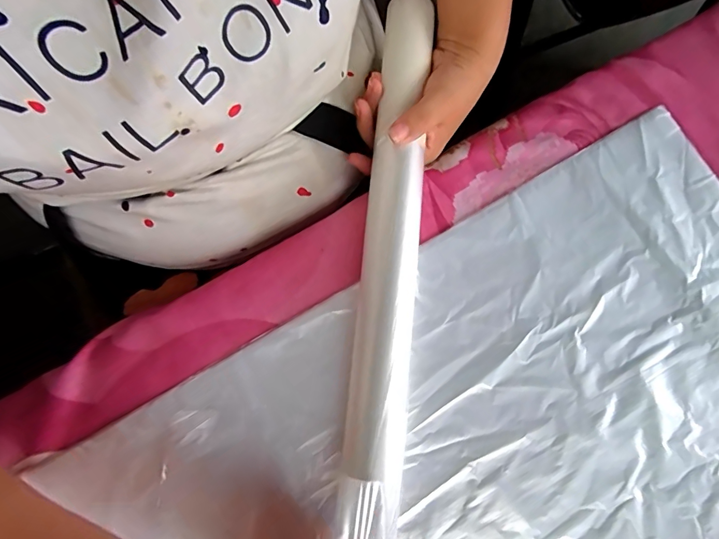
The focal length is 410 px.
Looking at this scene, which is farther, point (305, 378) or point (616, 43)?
point (616, 43)

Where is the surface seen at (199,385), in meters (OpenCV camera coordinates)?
(-0.115, 0.085, 0.305)

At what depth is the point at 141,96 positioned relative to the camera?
20.2 cm

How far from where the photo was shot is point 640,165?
0.335 m

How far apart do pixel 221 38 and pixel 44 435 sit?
0.290 metres

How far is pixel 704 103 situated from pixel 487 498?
383mm

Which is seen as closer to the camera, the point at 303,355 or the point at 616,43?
the point at 303,355

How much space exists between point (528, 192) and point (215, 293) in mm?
264

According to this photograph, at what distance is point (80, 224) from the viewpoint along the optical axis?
0.341 m

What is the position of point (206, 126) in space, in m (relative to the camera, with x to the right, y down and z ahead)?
(-0.082, -0.077, 0.237)

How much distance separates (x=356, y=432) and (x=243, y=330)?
0.116 m

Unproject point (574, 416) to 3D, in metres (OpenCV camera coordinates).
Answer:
(0.159, 0.109, 0.286)

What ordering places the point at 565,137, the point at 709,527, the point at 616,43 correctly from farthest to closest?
the point at 616,43 > the point at 565,137 > the point at 709,527

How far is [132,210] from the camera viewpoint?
32.4 centimetres

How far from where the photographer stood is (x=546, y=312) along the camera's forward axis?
31.0 centimetres

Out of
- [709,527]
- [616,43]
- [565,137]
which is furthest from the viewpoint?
[616,43]

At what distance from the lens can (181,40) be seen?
19.7 cm

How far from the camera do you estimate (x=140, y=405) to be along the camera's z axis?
30.4 cm

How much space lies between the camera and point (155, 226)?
13.04 inches

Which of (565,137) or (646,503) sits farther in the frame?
(565,137)

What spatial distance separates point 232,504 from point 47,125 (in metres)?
0.248

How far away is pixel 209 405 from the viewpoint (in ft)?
0.990

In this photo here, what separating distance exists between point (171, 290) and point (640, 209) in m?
0.413
